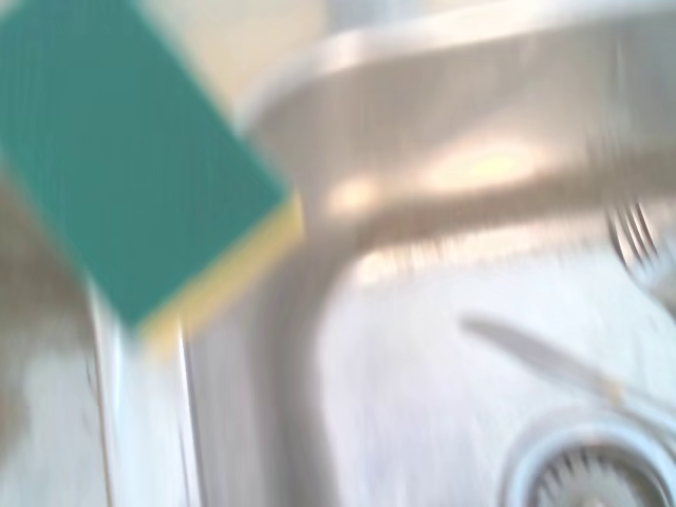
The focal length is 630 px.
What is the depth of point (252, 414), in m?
0.384
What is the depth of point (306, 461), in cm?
38.1
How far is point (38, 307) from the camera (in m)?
0.401
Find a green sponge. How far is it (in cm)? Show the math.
Location: (158, 201)
Endpoints: (43, 221), (199, 90)
Apparent span = √((199 - 43)² + (221 - 90)²) = 204 px
Actual span ≈ 5.7 cm
Distance = focal length · actual span / apparent span = 630 · 5.7 / 204 = 17.6 cm
